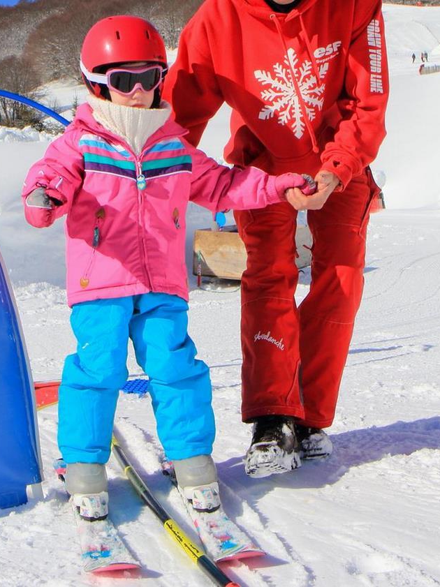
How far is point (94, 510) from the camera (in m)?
2.055
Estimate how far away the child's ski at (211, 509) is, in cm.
212.9
